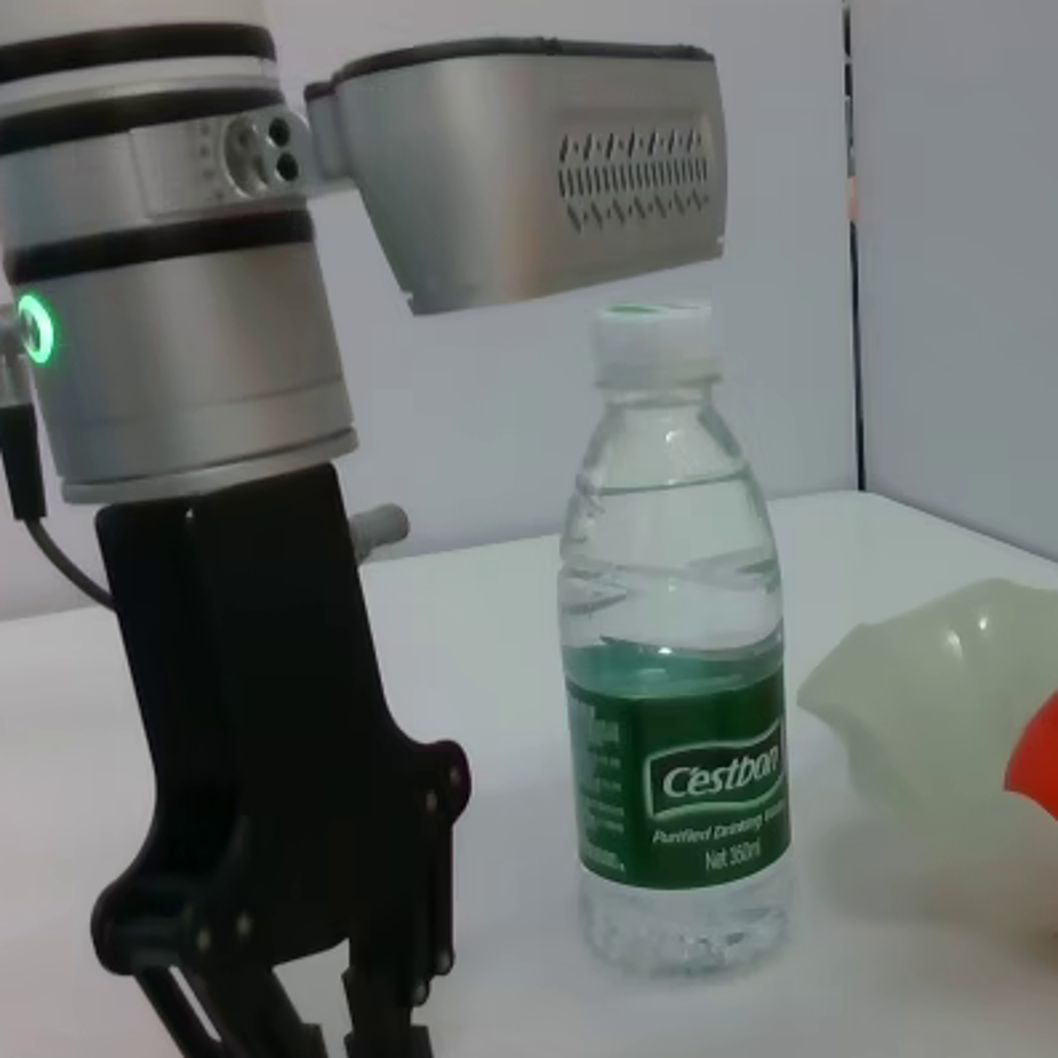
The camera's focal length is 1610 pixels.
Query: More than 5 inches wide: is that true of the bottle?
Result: Nope
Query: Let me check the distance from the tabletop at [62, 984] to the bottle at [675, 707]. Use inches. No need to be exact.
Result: 7 inches
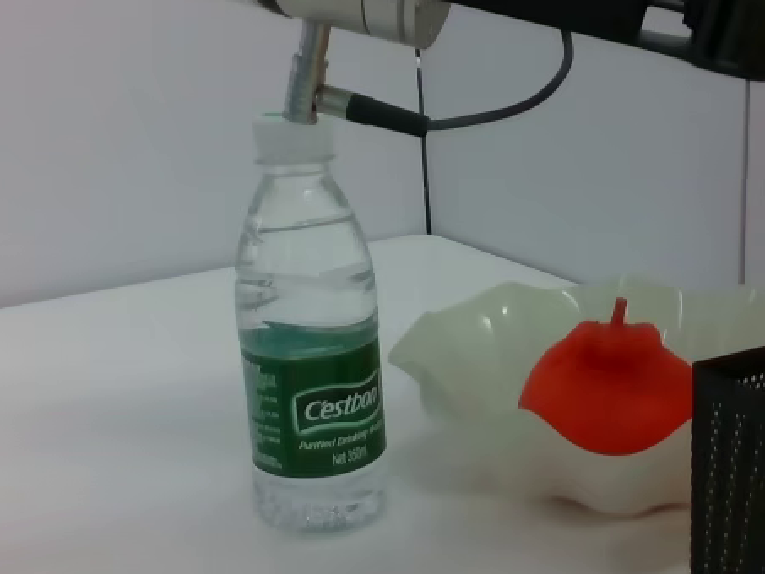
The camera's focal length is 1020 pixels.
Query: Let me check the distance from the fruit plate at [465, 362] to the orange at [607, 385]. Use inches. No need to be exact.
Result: 4 inches
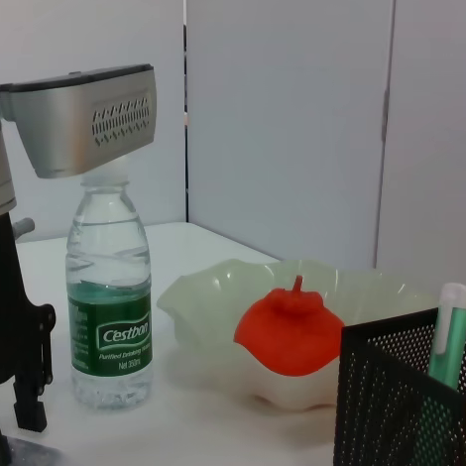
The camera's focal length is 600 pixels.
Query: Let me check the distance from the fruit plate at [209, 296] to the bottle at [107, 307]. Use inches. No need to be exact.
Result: 6 inches
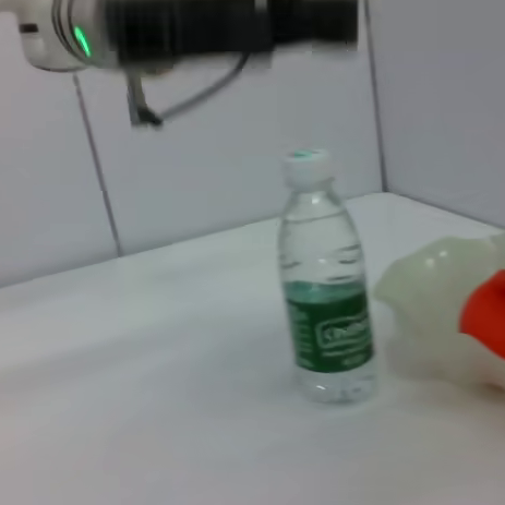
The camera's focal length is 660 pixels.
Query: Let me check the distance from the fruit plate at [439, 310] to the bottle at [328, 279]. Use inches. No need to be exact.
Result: 6 inches
